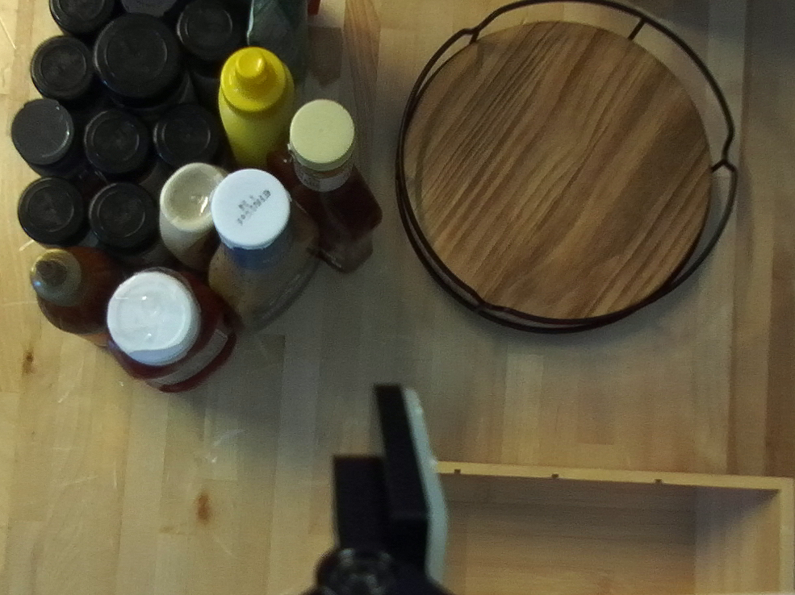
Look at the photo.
The white lid near 152,313 — how wide is it in reality? Reply in plain English.

Roughly 5.5cm.

Estimate the distance between the camera and the white lid near 152,313. Reply in plain English.

That's 49.4cm.

Which is at less depth: the yellow bottle or the narrow wooden box near 566,534? Reply in plain English.

I'd say the yellow bottle.

